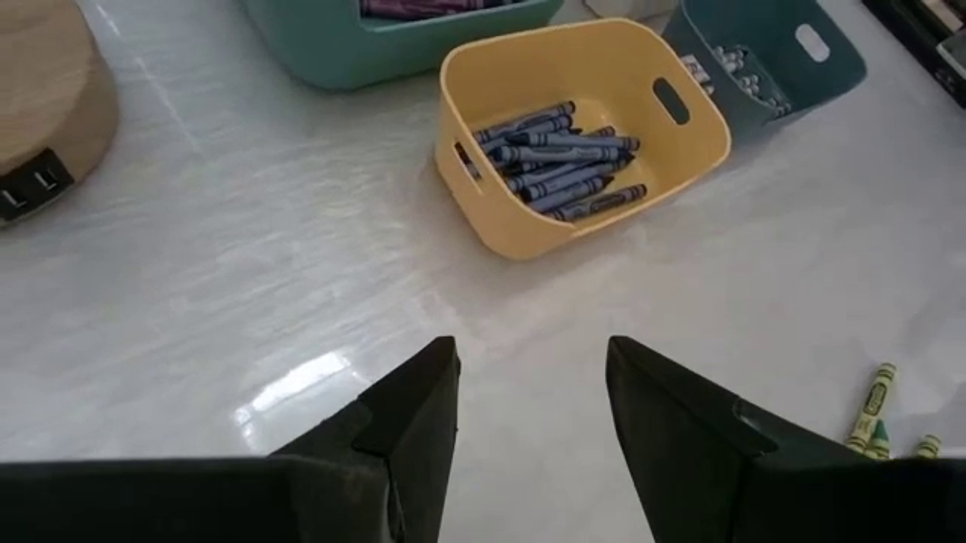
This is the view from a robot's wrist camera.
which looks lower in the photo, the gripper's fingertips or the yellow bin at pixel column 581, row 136 The gripper's fingertips
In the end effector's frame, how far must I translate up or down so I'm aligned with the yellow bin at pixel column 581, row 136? Up: 0.034 m
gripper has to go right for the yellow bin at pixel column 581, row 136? Yes
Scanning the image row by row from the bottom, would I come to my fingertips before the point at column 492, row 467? No
